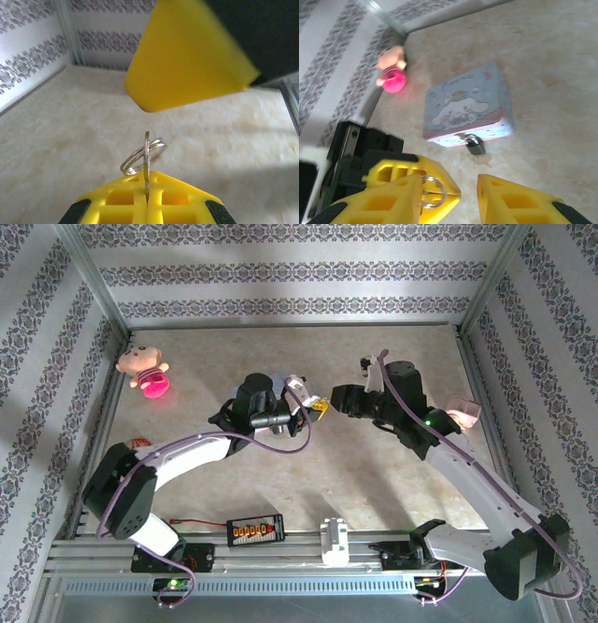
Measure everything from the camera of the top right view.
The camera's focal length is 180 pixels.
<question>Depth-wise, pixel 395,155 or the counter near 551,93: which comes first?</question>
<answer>Going with pixel 395,155.</answer>
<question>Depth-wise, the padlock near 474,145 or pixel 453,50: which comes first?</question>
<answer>Going with the padlock near 474,145.</answer>
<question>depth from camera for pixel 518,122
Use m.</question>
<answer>It's roughly 0.35 m from the lens.</answer>
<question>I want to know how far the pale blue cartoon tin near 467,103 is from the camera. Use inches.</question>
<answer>Estimated at 14 in.</answer>
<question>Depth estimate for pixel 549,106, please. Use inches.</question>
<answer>Approximately 13 in.</answer>
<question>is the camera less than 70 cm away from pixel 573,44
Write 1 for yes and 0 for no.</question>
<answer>1</answer>
